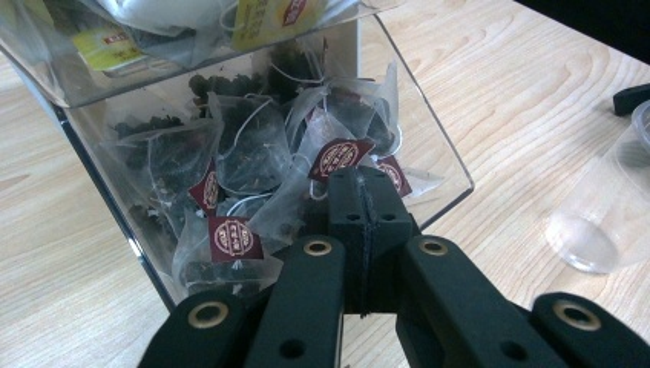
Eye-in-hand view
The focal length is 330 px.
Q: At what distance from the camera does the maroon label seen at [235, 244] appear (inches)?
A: 5.1
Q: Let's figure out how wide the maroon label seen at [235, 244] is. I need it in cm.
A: 1.8
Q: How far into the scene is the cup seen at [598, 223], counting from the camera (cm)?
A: 19.2
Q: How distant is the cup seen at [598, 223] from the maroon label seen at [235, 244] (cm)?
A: 20.3
